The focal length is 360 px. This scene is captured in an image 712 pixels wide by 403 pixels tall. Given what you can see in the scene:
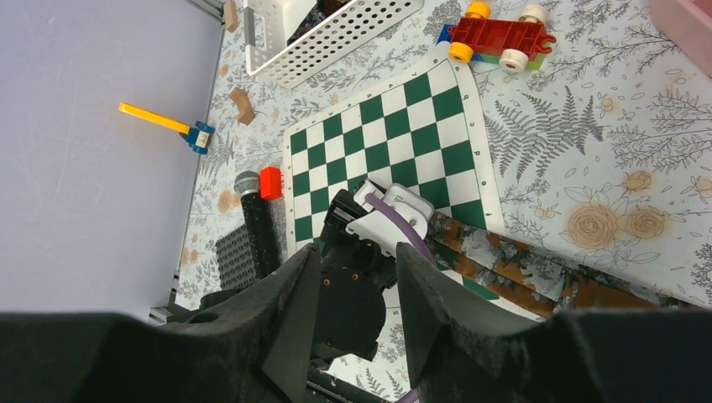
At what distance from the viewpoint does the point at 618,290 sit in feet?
1.041

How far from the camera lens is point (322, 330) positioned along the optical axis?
0.233m

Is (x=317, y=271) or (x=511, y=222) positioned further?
(x=511, y=222)

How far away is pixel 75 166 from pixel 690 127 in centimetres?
91.1

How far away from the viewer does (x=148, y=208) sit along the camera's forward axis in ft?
2.609

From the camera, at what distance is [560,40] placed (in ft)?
1.281

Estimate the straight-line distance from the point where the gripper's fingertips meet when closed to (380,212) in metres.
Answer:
0.144

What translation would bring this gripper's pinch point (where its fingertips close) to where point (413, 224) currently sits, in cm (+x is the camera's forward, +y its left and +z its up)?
(14.5, -4.4, 0.3)

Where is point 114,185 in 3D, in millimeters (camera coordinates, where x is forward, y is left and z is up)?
(740, 504, 42)

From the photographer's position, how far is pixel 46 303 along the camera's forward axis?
0.662 m

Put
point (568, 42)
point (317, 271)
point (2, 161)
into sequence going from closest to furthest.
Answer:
point (317, 271)
point (568, 42)
point (2, 161)

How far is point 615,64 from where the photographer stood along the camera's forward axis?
356 millimetres

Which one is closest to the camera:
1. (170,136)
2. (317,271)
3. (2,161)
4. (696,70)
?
(317,271)

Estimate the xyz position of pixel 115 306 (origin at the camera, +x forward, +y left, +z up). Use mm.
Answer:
(755, 513, -211)

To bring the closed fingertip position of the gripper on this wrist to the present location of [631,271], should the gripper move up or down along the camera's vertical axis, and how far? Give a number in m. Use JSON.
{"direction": "down", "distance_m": 0.041}

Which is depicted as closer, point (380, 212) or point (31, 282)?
point (380, 212)

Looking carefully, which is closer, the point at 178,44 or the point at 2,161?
the point at 2,161

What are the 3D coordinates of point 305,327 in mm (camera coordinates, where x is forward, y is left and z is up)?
(111, 17, -37)

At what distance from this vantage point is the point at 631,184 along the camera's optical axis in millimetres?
333

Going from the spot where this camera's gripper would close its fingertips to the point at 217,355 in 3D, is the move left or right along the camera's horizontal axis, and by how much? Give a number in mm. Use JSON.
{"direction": "left", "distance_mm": 18}

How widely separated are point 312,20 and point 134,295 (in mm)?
678

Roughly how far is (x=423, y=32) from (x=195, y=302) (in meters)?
0.638

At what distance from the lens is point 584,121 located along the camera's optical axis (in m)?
0.364

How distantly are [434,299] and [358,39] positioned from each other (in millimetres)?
535

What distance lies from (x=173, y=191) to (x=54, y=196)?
219mm

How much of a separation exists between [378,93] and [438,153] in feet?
0.461

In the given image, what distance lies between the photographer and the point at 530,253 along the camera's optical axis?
0.362m
